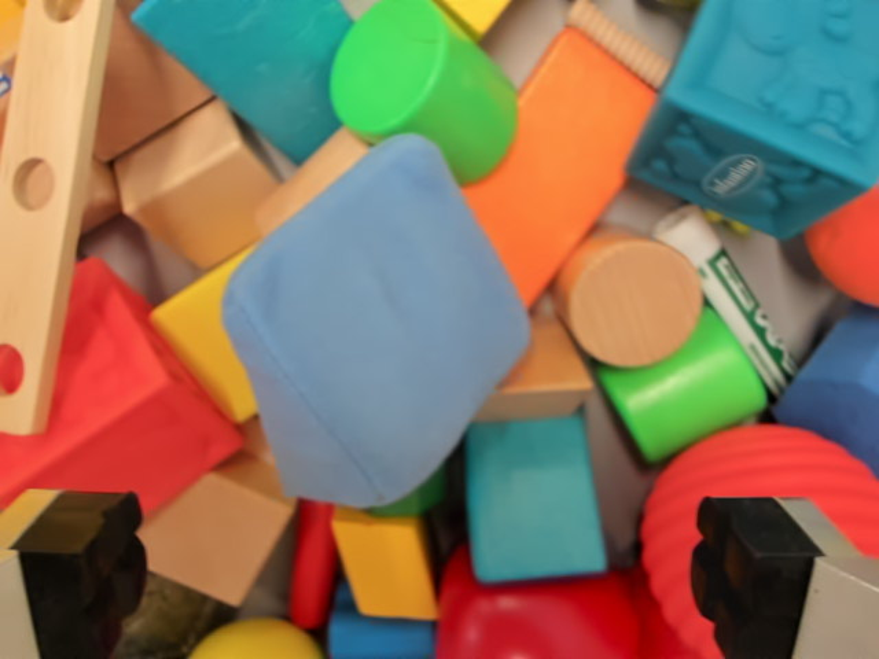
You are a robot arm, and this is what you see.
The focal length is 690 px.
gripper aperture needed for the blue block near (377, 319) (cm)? 7.5 cm
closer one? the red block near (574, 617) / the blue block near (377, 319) the blue block
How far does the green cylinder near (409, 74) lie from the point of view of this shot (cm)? 19.5 cm
